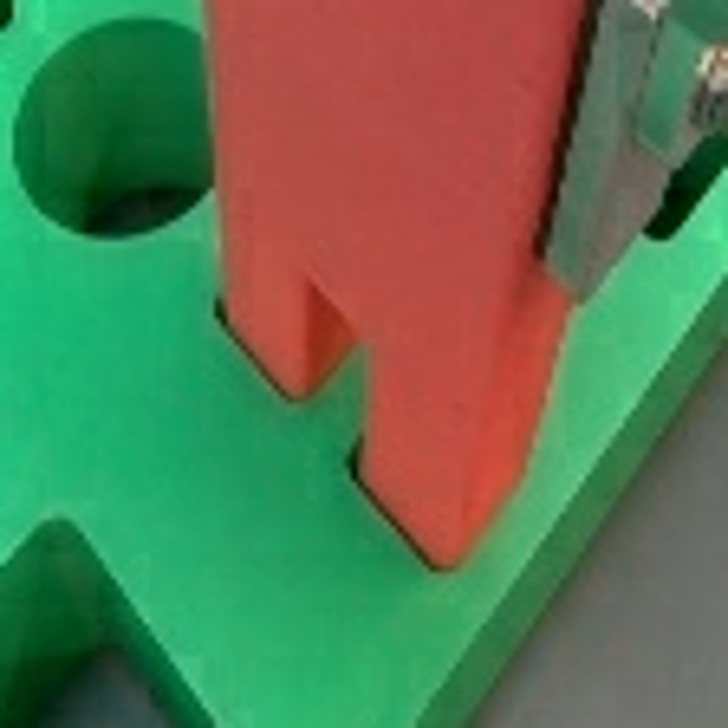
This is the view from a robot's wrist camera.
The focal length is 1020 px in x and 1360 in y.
### hey which is further back, the spot at pixel (458,354) or the spot at pixel (471,22)
the spot at pixel (458,354)

### Tell me if the spot at pixel (406,607) is beyond 3 in from the camera.
yes

### Hey, which is nearer the camera, the spot at pixel (705,614) or the spot at pixel (94,191)?
the spot at pixel (705,614)

### Depth check: which is nearer the camera, the spot at pixel (620,100) or the spot at pixel (705,393)?
the spot at pixel (620,100)

### Can you estimate how far the spot at pixel (406,607) is from the spot at pixel (705,614)?
3 in

### From the spot at pixel (471,22), how far is the spot at pixel (458,354)?
2 in

